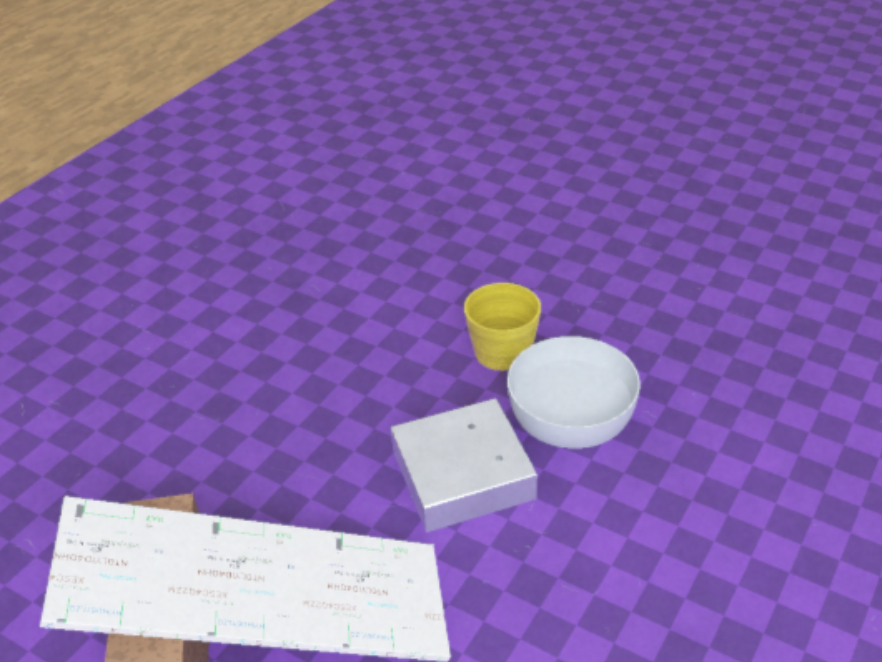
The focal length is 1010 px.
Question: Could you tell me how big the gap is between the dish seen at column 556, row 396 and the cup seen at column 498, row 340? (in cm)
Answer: 0.4 centimetres

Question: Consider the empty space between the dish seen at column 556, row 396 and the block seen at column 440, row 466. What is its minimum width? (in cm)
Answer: 0.9 centimetres

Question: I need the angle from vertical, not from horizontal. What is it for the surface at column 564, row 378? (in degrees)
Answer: 90°

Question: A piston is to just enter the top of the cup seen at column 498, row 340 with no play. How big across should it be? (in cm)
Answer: 4.6 centimetres

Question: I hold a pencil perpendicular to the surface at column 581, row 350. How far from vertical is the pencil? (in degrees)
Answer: 82°

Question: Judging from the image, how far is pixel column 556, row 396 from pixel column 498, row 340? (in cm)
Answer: 5.1 centimetres

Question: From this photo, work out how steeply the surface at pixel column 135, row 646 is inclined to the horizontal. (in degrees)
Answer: 0°

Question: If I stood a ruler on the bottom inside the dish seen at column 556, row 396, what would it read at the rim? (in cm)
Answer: 1.8 centimetres

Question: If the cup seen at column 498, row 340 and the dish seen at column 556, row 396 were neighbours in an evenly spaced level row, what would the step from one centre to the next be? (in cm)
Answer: 6.6 centimetres

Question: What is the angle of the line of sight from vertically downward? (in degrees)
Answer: 49°

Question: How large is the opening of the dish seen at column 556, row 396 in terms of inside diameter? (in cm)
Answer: 7.9 centimetres

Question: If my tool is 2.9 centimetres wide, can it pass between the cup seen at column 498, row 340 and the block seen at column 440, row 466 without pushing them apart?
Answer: Yes

